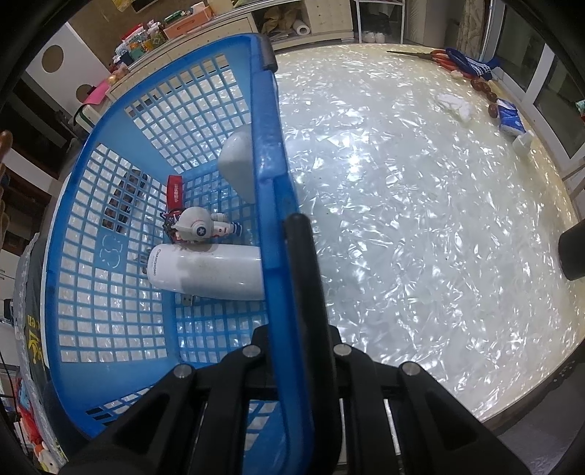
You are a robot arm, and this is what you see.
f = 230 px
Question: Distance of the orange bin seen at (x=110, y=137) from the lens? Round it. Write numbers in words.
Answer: orange bin not found

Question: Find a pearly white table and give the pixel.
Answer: (x=421, y=219)

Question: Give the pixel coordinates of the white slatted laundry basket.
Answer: white slatted laundry basket not found

